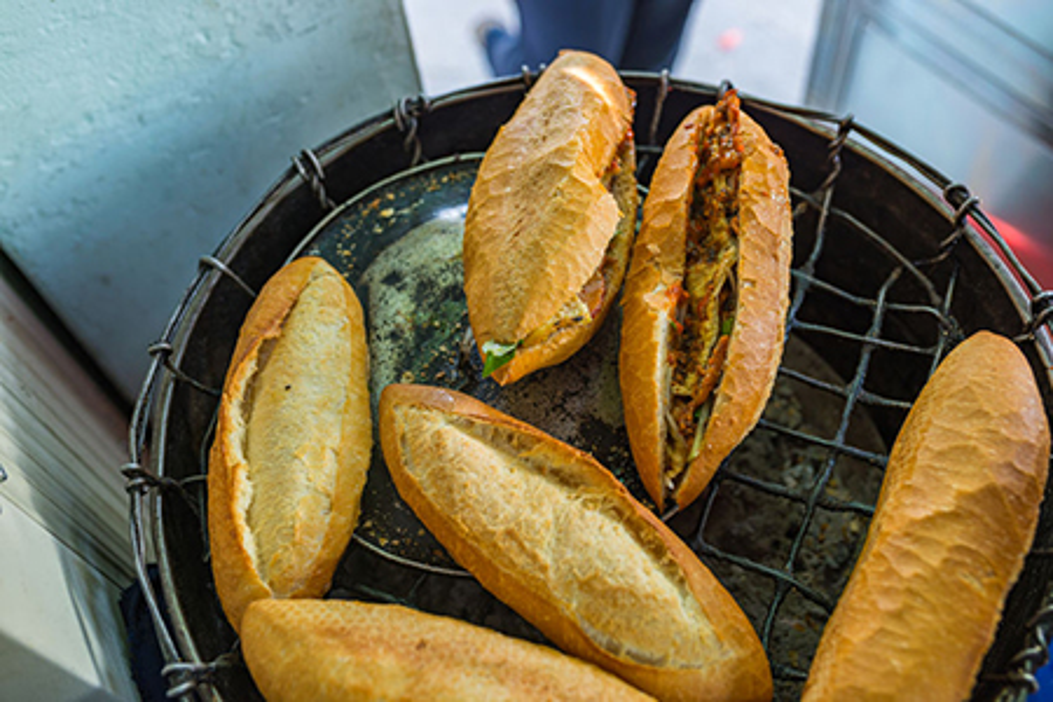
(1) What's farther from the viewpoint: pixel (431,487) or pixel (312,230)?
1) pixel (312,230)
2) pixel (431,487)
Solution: 1
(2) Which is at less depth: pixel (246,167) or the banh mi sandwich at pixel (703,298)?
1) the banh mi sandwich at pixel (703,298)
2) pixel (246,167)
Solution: 1
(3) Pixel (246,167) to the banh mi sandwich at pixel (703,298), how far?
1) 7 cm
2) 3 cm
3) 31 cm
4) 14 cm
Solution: 3
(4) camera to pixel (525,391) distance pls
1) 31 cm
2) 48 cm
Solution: 2
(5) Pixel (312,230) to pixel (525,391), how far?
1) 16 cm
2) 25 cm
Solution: 1
